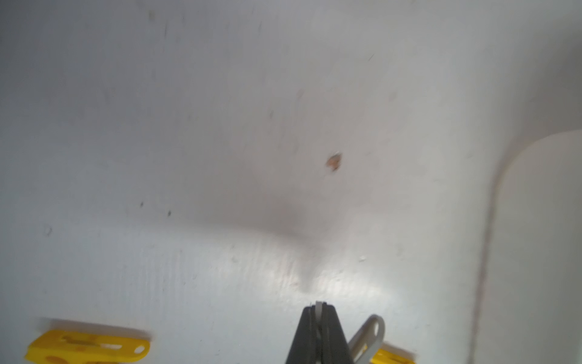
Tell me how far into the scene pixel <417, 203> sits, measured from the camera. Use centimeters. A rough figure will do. The camera is 14cm from pixel <417, 203>.
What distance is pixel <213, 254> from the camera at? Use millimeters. It's roughly 125mm from the lens.
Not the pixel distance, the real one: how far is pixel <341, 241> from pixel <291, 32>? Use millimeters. Looks like 119mm.
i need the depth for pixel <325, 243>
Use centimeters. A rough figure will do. 13cm, roughly.
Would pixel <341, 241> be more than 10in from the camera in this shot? No
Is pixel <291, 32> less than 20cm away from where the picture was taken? Yes
